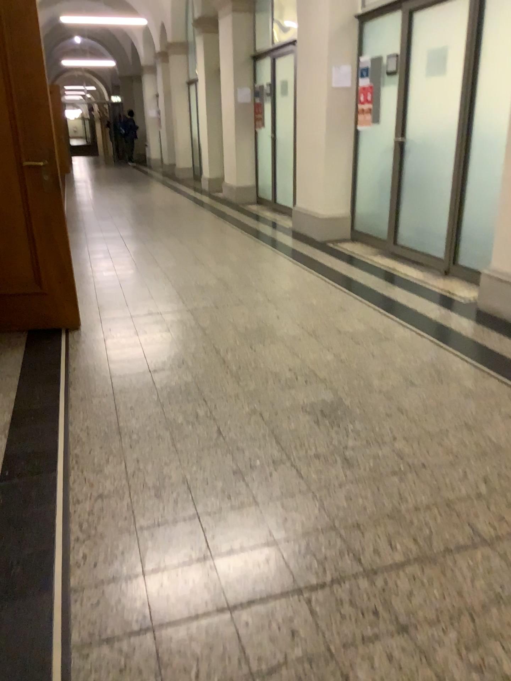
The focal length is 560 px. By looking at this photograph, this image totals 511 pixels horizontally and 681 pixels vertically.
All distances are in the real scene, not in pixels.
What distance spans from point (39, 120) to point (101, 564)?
2529mm

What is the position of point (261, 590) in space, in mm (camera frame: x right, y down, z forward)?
(18, 709, 1552)

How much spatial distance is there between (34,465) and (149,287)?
8.21ft

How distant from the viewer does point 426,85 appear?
16.0 feet

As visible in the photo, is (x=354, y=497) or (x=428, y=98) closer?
(x=354, y=497)

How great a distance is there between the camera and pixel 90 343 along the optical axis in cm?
338

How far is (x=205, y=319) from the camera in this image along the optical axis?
12.4ft

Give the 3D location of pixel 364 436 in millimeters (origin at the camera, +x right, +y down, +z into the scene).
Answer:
(456, 427, 2332)

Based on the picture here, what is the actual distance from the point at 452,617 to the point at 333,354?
1837 mm

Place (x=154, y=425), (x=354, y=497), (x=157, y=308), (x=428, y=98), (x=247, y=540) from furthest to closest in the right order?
(x=428, y=98)
(x=157, y=308)
(x=154, y=425)
(x=354, y=497)
(x=247, y=540)

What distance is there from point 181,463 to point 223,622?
30.4 inches

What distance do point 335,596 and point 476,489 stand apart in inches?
28.9

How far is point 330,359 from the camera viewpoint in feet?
10.2

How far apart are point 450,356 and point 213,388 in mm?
1337

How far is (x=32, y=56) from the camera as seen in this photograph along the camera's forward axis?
3.10m

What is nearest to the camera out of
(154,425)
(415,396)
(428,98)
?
(154,425)

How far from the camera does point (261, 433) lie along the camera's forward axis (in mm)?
2361

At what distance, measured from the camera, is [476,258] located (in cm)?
453

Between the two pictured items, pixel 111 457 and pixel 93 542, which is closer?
pixel 93 542

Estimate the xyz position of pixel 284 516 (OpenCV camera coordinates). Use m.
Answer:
(0.10, 0.60, 1.85)

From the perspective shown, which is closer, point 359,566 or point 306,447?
point 359,566

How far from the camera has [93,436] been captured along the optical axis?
2.36 metres

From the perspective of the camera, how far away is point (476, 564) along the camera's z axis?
164 cm
